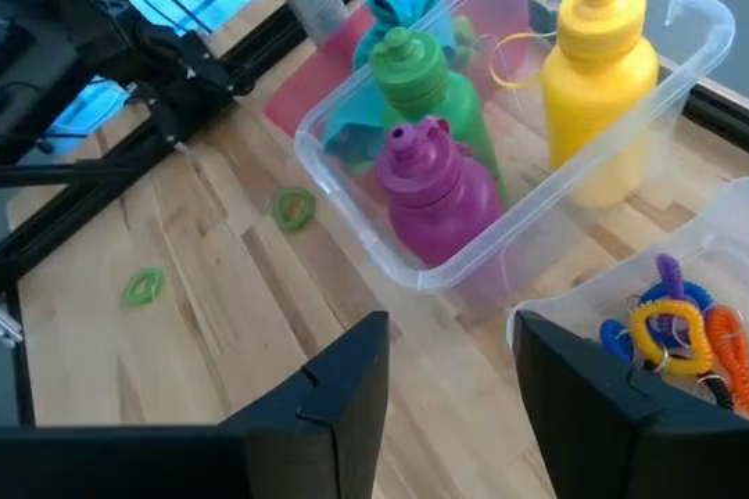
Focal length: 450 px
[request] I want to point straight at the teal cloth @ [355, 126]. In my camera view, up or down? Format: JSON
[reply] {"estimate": "up"}
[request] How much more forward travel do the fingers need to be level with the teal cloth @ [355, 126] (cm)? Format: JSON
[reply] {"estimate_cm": 27.1}
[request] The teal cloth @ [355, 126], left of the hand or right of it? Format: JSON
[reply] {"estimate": "left"}
